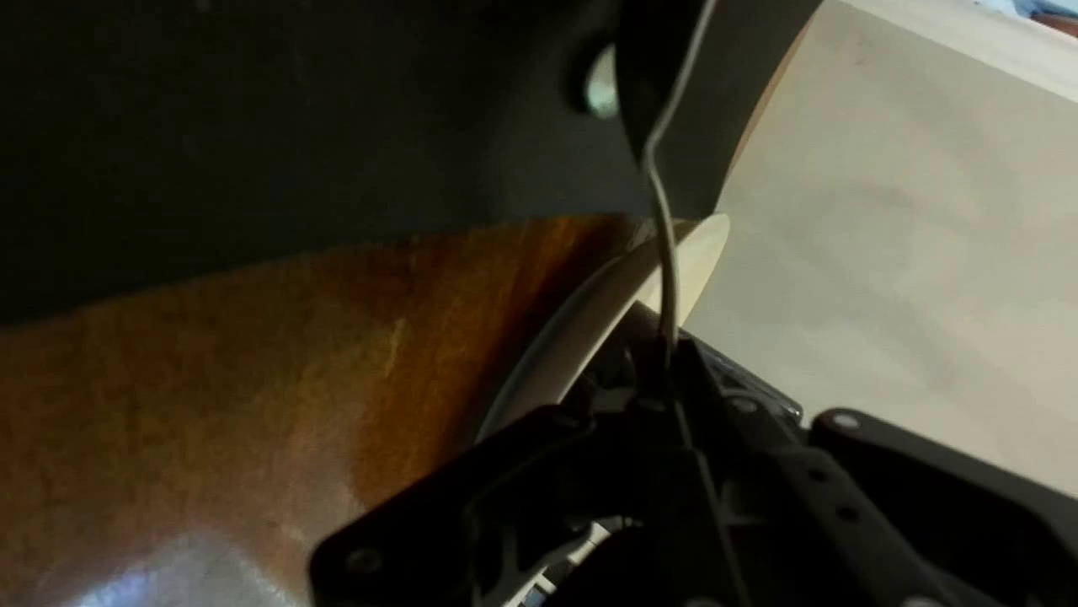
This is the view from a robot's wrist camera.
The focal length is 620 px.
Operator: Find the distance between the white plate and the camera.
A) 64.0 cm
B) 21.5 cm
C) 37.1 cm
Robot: B
